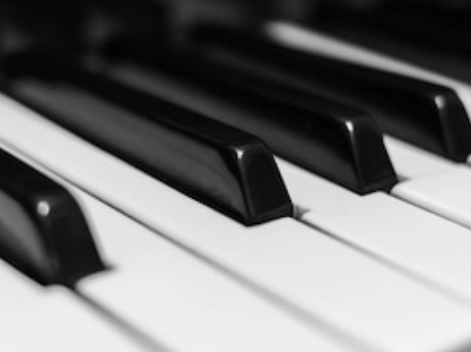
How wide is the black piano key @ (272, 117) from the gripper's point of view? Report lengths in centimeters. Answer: Roughly 1.3 cm
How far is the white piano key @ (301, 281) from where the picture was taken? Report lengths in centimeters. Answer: Roughly 32.7 cm
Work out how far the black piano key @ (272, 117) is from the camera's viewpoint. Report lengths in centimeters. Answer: Roughly 40.1 cm
